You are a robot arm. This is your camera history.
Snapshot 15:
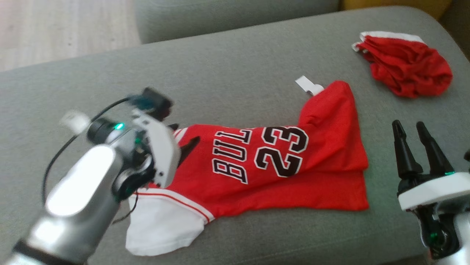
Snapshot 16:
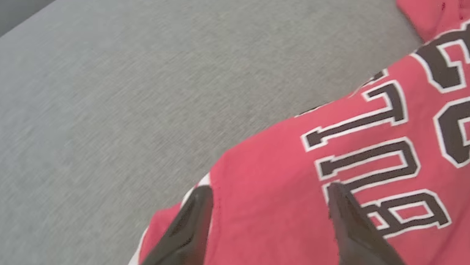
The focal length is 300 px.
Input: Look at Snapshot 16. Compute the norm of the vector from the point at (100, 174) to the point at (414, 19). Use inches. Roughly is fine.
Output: Straight-line distance, the point at (100, 174) to the point at (414, 19): 11 inches.
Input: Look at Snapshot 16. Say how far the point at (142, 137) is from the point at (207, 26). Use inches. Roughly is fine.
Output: A string stretched from the point at (142, 137) to the point at (207, 26) would measure 4 inches.
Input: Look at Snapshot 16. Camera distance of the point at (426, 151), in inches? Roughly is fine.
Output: The point at (426, 151) appears at a camera distance of 6 inches.
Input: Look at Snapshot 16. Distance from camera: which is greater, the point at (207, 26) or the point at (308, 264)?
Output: Between the point at (207, 26) and the point at (308, 264), the one lying at greater depth is the point at (207, 26).
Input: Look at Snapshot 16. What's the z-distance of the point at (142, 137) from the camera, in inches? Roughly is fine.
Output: Seen from the camera, the point at (142, 137) lies at a depth of 9 inches.
